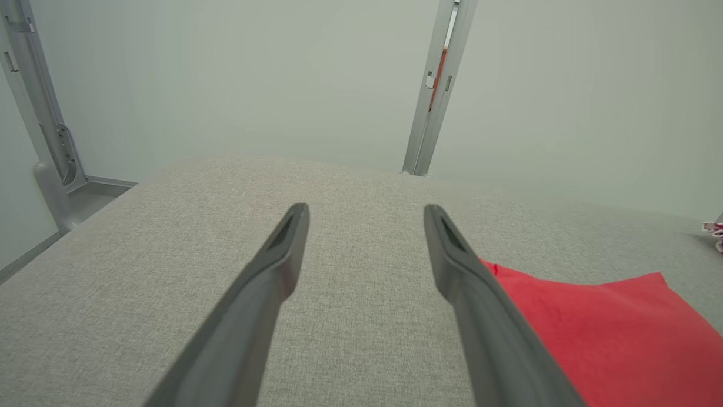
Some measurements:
Relative to the camera, the red garment @ x=605, y=342 sits at a depth of 20 cm.
Comparing how far point x=149, y=316 and point x=472, y=300 are from the camera, the farther is point x=149, y=316.
Checking point x=125, y=150 against point x=152, y=371, the one with less depth is point x=152, y=371.
